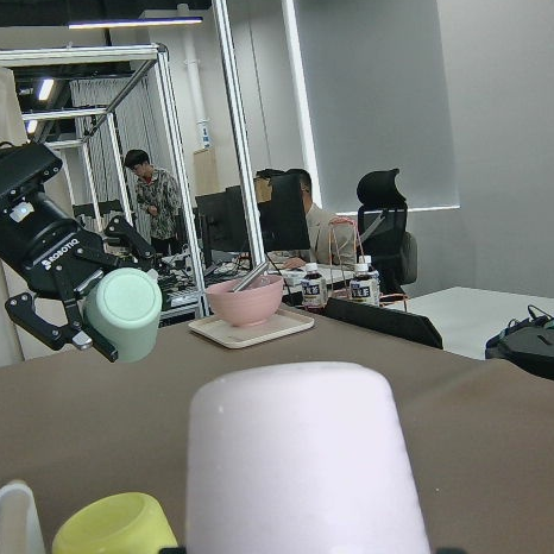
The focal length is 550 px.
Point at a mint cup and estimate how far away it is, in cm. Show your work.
Pixel: (123, 307)
Endpoints: (102, 279), (155, 341)
Apparent size = sqrt((155 - 102)^2 + (341 - 279)^2) = 82 px
True size: about 7.9 cm
Depth = focal length * true size / apparent size = 550 * 7.9 / 82 = 53.0 cm
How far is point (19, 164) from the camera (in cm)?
46.4
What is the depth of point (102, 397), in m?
0.978
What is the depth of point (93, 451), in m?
0.762
